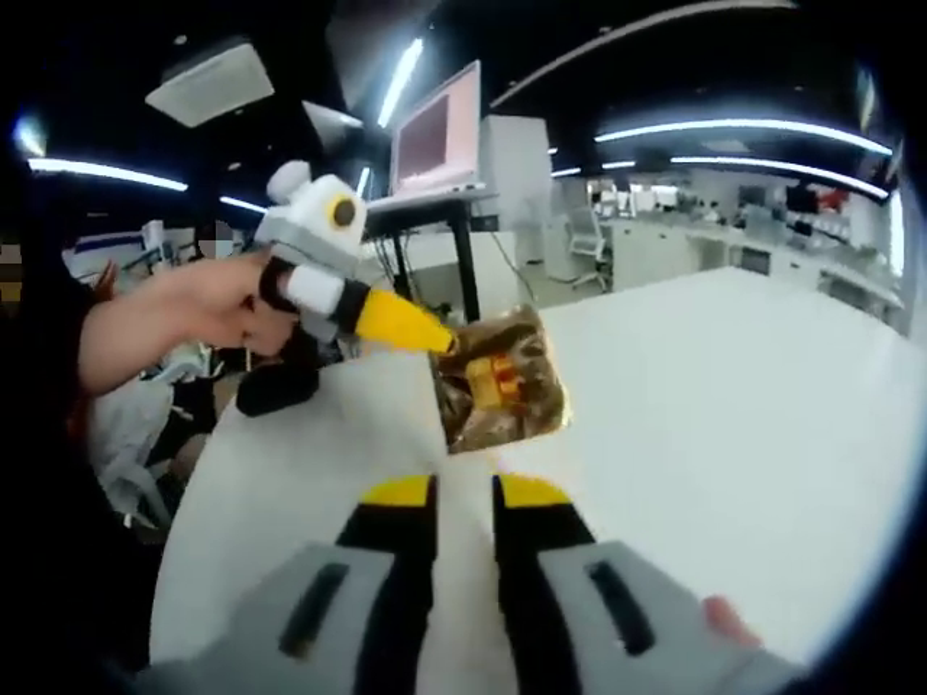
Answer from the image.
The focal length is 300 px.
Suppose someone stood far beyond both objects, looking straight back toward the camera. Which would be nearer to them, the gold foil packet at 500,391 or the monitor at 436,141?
the monitor
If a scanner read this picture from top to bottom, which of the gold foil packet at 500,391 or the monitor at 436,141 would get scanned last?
the gold foil packet
